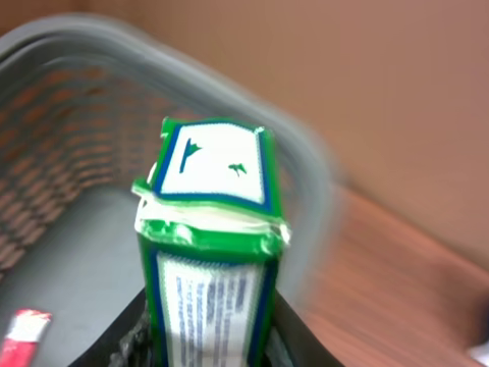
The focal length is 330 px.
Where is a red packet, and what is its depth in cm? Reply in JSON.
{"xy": [30, 322], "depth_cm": 39.2}
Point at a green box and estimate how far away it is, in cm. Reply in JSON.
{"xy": [211, 224], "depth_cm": 6.0}
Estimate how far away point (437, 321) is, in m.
0.529
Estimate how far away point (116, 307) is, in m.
0.421
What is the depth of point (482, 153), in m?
0.449
